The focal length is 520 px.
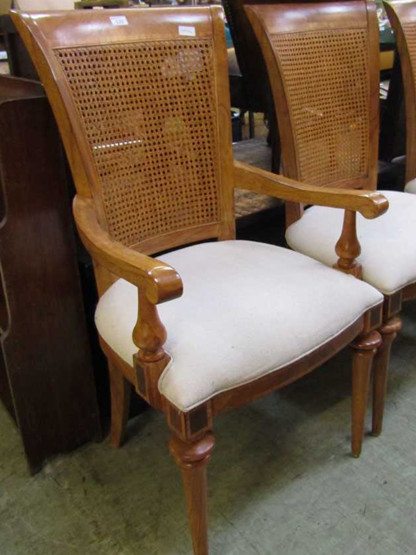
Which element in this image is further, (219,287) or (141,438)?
(141,438)

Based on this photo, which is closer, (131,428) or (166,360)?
(166,360)

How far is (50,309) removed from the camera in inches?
47.7

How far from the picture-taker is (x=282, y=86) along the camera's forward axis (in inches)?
51.6

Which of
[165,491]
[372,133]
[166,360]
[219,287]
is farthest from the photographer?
[372,133]

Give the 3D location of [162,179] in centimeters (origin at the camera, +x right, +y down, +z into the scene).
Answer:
(-10, -23, 120)

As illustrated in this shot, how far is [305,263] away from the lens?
1.15 m

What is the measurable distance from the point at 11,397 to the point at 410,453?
0.99 meters

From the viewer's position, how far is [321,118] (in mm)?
1404

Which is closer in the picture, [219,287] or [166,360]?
[166,360]

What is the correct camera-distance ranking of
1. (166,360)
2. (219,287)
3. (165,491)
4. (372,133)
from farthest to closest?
(372,133) > (165,491) > (219,287) > (166,360)

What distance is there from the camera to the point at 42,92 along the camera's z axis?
106 centimetres

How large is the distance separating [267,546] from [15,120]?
1.00 metres

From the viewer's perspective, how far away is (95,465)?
1.34 metres

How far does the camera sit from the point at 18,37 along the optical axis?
49.9 inches

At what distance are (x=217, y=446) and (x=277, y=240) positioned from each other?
0.81 metres

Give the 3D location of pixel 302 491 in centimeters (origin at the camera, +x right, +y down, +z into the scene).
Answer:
(22, 49, 122)

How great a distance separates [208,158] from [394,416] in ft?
2.82

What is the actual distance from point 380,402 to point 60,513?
2.61 feet

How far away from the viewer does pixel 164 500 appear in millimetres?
1228

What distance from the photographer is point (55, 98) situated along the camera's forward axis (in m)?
1.00

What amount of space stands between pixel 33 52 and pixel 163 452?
978mm

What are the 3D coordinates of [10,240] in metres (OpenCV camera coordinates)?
(-0.41, -0.08, 1.11)
